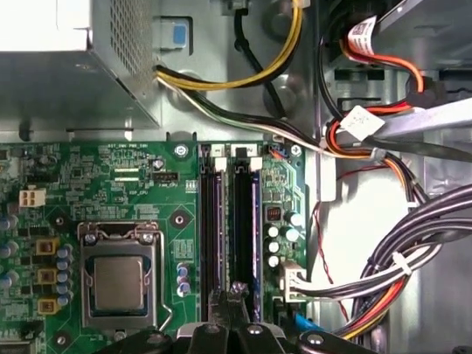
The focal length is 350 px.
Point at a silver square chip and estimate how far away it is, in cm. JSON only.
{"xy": [117, 274], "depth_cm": 21.2}
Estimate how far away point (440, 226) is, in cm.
15.9
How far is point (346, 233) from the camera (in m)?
0.236
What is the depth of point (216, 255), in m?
0.216
